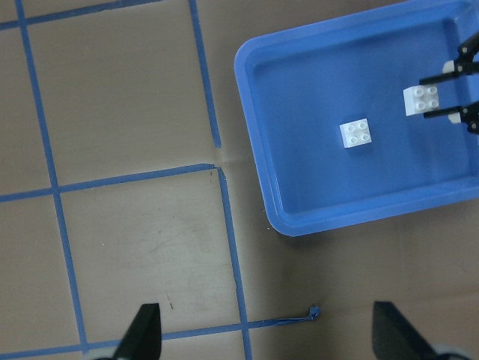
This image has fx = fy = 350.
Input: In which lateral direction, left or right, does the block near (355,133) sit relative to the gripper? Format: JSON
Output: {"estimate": "right"}
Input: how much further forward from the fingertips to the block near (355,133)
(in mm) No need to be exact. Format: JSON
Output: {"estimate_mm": 315}
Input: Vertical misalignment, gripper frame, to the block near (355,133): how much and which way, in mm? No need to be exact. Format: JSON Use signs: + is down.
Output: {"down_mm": -87}
